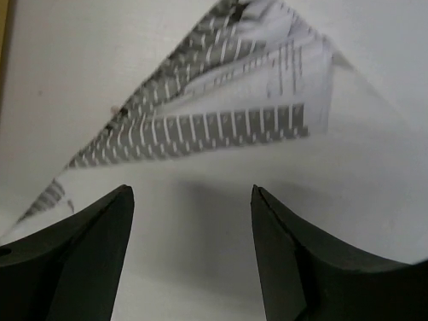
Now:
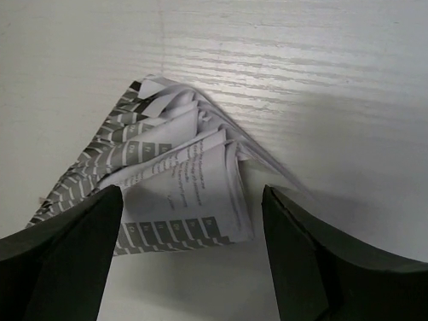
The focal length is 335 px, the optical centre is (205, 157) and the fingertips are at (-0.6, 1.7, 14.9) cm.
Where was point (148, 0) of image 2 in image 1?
out of view
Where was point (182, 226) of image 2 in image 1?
[273, 115]
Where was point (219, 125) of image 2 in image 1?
[310, 27]
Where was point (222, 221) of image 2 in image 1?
[308, 109]
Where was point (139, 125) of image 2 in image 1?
[232, 29]
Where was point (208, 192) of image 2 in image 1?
[304, 80]
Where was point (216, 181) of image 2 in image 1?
[313, 69]
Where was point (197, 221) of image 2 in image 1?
[287, 109]
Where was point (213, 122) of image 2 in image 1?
[303, 25]
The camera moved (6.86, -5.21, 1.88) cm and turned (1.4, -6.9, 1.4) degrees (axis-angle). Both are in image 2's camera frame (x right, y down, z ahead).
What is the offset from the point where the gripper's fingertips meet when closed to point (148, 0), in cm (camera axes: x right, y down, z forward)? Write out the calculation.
Same point in image 1: out of view, so can't triangulate
Depth by eye ~ 17.2 cm
Right of the camera = (x - centre x) * depth / focal length = (148 - 205) * 17.2 / 335 = -2.9 cm
Down from the camera = (y - centre y) * depth / focal length = (0 - 157) * 17.2 / 335 = -8.1 cm
From the fingertips = (right, down, depth) - fingertips = (-2.9, -8.1, 17.2) - (-0.6, 1.7, 14.9) = (-2.3, -9.8, 2.3) cm
Between the fingers? no
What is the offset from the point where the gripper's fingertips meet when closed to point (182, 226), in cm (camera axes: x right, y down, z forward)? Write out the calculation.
Same point in image 1: (273, 115)
Lens distortion: small
Corrected for the turn = (273, 115) rotated by (-1.4, 6.9, -1.4) degrees = (315, 120)
Shift in x = 315 - 182 = 133 px
Pixels from centre = 315 - 205 = 110 px
Depth = (focal length * move right - pixels from centre * move ahead) / shift = (335 * 6.86 - 110 * 1.88) / 133 = (2298.1 - 206.8) / 133 = 2091.3 / 133 = 15.7 cm
Right of the camera = (x - centre x) * depth / focal length = (182 - 205) * 15.7 / 335 = -1.1 cm
Down from the camera = (y - centre y) * depth / focal length = (226 - 157) * 15.7 / 335 = 3.2 cm
From the fingertips = (right, down, depth) - fingertips = (-1.1, 3.2, 15.7) - (-0.6, 1.7, 14.9) = (-0.5, 1.5, 0.8) cm
Between the fingers? maybe
